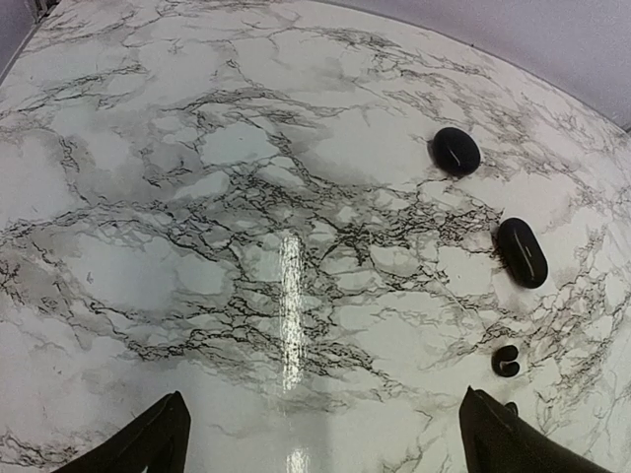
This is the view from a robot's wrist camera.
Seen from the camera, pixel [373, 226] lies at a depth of 24 cm.
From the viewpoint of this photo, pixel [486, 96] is 35 cm away.
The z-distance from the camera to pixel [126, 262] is 19 cm.
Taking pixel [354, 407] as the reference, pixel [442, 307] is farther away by 4 cm.
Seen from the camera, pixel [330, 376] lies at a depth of 20 cm.
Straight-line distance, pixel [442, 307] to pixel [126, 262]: 22 cm.
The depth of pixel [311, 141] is 26 cm.
